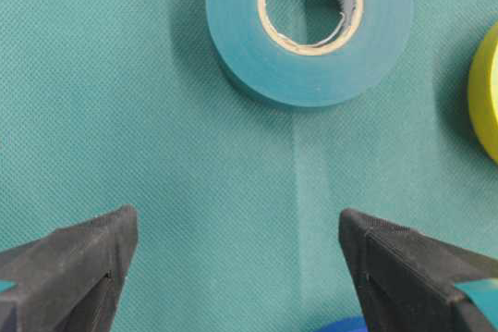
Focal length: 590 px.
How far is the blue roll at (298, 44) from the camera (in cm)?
20.7
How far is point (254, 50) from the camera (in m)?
0.204
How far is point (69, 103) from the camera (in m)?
0.217
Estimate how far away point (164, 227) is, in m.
0.219
